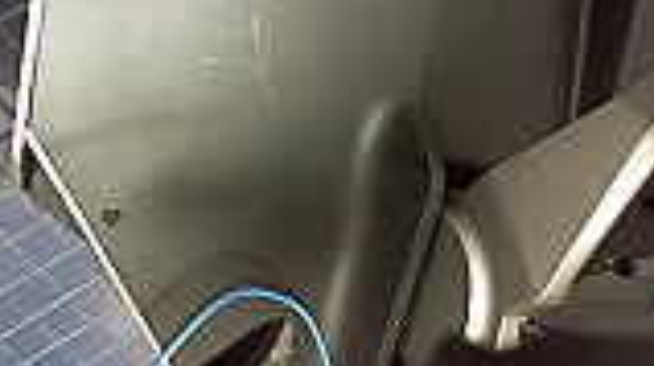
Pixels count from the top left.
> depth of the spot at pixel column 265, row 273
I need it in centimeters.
Approx. 24.0 cm.
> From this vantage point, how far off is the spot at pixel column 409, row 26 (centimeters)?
Approx. 25.0 cm.
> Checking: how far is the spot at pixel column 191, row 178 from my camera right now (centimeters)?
Approx. 21.9 cm.
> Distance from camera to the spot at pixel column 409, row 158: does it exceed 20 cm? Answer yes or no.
Yes.
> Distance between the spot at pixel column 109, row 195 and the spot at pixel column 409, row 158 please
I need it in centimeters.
Approx. 17.8 cm.
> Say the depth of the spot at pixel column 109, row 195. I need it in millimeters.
Approx. 204 mm.
